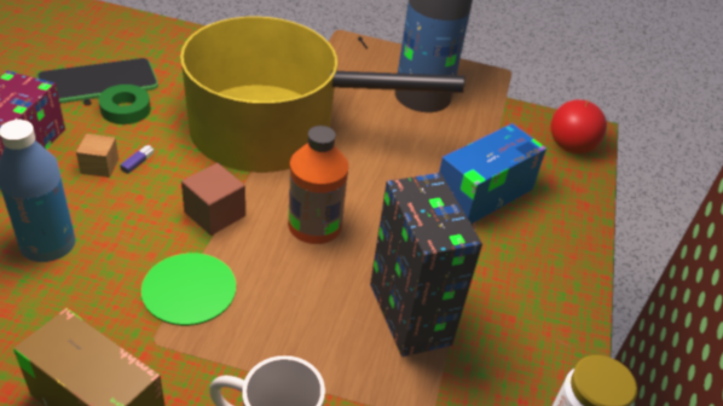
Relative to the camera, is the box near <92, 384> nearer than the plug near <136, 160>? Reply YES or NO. YES.
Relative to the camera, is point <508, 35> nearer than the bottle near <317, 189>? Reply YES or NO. NO.
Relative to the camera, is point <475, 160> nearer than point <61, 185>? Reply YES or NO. NO.
